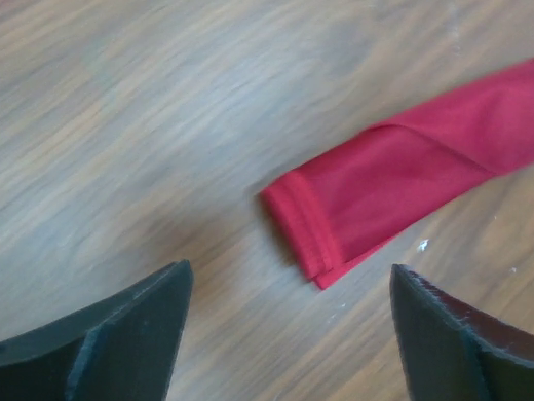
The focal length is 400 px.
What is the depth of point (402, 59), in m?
0.277
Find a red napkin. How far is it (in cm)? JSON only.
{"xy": [338, 206], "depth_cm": 23.3}
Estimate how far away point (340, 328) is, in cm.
26.7
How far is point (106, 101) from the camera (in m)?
0.216
